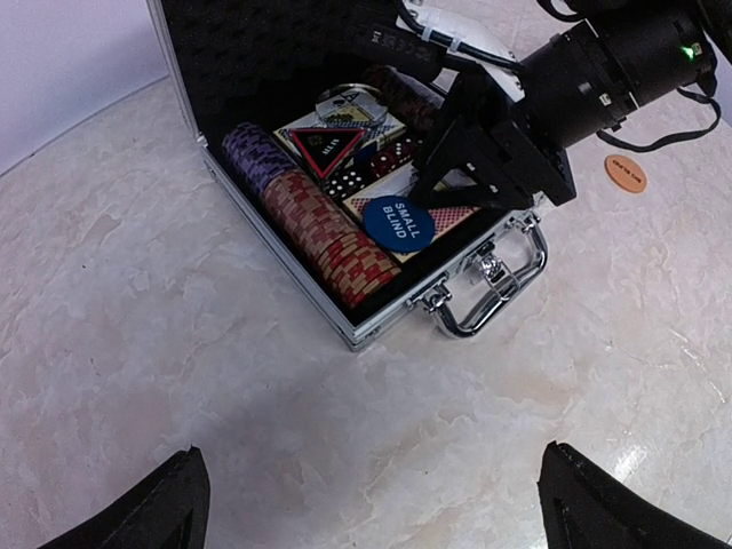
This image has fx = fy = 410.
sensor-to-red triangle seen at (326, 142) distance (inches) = 11.5
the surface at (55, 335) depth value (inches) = 9.8
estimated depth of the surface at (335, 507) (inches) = 8.1
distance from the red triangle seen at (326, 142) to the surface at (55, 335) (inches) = 10.4
